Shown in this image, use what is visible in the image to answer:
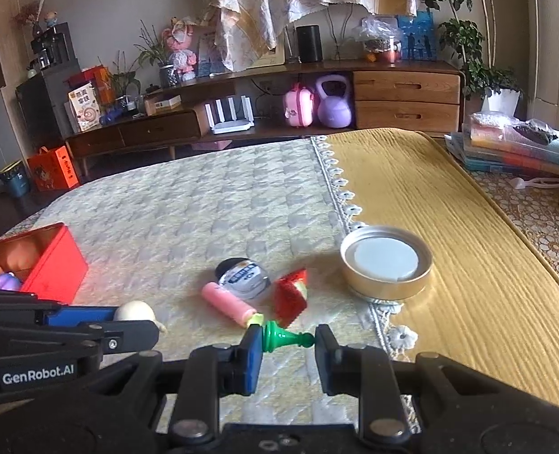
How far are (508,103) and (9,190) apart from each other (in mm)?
3590

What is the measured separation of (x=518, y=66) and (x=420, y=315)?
168.9 cm

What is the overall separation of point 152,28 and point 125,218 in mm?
1932

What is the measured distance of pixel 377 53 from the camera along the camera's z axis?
141.3 cm

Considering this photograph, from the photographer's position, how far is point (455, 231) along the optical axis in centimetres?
30.5

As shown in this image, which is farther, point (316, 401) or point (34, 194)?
point (34, 194)

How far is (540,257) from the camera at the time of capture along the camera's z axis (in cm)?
25.0

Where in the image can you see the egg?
(134,310)

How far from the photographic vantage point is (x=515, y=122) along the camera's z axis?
393 millimetres

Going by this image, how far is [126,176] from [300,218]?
0.357 m

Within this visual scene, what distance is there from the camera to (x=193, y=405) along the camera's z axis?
61mm

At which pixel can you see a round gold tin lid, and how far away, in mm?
(387, 264), 251 mm

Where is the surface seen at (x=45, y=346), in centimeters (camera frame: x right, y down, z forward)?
(-9.1, 4.3, 10.0)

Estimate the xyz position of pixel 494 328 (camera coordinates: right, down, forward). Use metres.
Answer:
(0.159, 0.072, 0.203)

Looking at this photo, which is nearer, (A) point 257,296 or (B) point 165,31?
(A) point 257,296

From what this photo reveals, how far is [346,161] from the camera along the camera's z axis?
47.1 cm

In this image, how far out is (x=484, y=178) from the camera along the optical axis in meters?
0.392

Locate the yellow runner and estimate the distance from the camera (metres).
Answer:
(454,216), 0.325 metres

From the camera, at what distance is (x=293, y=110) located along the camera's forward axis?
1.585m

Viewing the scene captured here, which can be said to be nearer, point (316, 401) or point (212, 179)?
point (316, 401)
